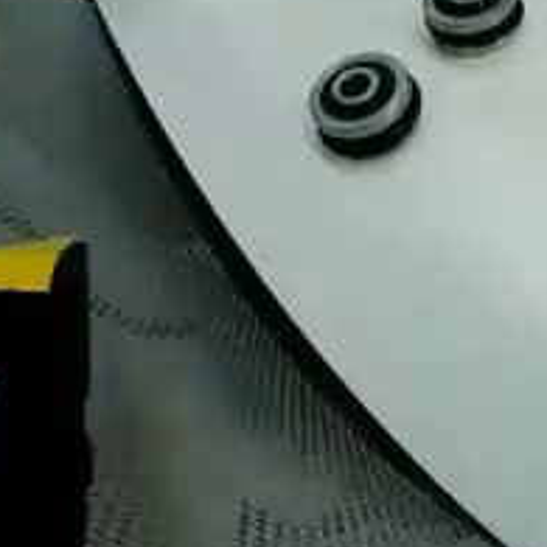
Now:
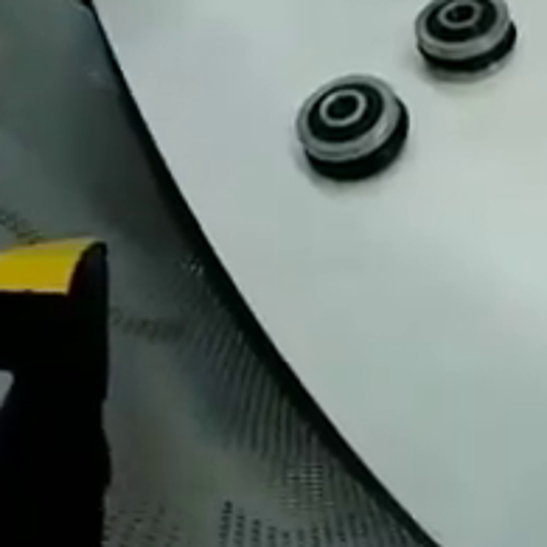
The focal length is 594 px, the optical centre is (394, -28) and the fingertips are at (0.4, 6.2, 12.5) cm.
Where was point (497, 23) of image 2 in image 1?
out of view
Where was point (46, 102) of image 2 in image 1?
[49, 99]
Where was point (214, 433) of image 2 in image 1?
[239, 420]
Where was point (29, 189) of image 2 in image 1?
[33, 185]
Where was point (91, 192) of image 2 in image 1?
[97, 185]
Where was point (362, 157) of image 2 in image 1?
[374, 135]
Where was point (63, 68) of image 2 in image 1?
[66, 65]
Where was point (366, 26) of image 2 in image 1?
[372, 11]
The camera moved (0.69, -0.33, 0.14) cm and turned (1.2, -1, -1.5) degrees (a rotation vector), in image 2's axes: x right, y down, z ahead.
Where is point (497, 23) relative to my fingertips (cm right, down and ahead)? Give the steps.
Match in image 1: out of view, so can't triangulate
Depth ~ 24.7 cm
Right of the camera = (x - centre x) * depth / focal length = (497 - 394) * 24.7 / 594 = 4.3 cm
Down from the camera = (y - centre y) * depth / focal length = (23 - (-28)) * 24.7 / 594 = 2.1 cm
From the fingertips = (right, down, depth) - fingertips = (4.3, 2.1, 24.7) - (0.4, 6.2, 12.5) = (3.9, -4.1, 12.2) cm
Between the fingers? no
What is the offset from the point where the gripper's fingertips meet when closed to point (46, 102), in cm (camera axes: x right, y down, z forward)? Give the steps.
Match in image 1: (49, 99)
Lens distortion: too large to triangulate
Depth ~ 26.1 cm
Right of the camera ~ -17.8 cm
Down from the camera ~ 6.6 cm
From the fingertips = (right, down, depth) - fingertips = (-17.8, 6.6, 26.1) - (0.4, 6.2, 12.5) = (-18.2, 0.4, 13.6) cm
Between the fingers? no
